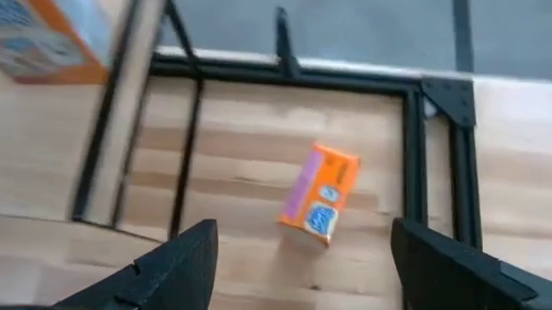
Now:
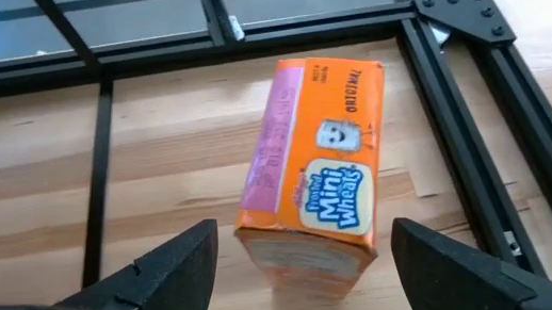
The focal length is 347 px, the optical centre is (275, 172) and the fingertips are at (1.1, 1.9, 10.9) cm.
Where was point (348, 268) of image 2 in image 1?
[320, 248]
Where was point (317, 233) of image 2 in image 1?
[309, 232]
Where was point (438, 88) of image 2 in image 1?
[414, 146]
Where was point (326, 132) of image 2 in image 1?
[324, 190]
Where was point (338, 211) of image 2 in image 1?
[320, 226]
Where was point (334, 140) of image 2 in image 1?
[326, 194]
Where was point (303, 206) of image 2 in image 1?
[306, 220]
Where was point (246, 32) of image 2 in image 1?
[301, 72]
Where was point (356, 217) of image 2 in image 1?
[326, 231]
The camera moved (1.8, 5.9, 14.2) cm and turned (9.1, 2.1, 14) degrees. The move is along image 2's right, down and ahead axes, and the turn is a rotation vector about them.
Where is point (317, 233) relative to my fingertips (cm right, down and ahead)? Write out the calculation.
Match in image 1: (309, 232)
Lens distortion: small
Without the rotation = (309, 232) rotated by (-9.1, -2.1, -14) degrees = (318, 281)
Parallax in y = 281 - 233 = 48 px
Pixels from centre = 281 - 172 = 109 px
Depth = (focal length * move down - pixels from centre * move ahead) / parallax = (347 * 5.9 - 109 * 14.2) / 48 = (2047.3 - 1547.8) / 48 = 499.5 / 48 = 10.4 cm
Right of the camera = (x - centre x) * depth / focal length = (317 - 275) * 10.4 / 347 = 1.3 cm
Down from the camera = (y - centre y) * depth / focal length = (233 - 172) * 10.4 / 347 = 1.8 cm
From the fingertips = (right, down, depth) - fingertips = (1.3, 1.8, 10.4) - (1.1, 1.9, 10.9) = (0.2, -0.1, -0.5) cm
Between the fingers? yes
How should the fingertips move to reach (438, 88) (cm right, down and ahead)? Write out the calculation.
Match in image 1: (414, 146)
Lens distortion: small
Without the rotation = (414, 146) rotated by (-9.1, -2.1, -14) degrees = (395, 170)
Parallax in y = 170 - 88 = 82 px
Pixels from centre = 170 - 172 = -2 px
Depth = (focal length * move down - pixels from centre * move ahead) / parallax = (347 * 5.9 - (-2) * 14.2) / 82 = (2047.3 - (-28.4)) / 82 = 2075.7 / 82 = 25.3 cm
Right of the camera = (x - centre x) * depth / focal length = (438 - 275) * 25.3 / 347 = 11.9 cm
Down from the camera = (y - centre y) * depth / focal length = (88 - 172) * 25.3 / 347 = -6.1 cm
From the fingertips = (right, down, depth) - fingertips = (11.9, -6.1, 25.3) - (1.1, 1.9, 10.9) = (10.8, -8.0, 14.4) cm
Between the fingers? no
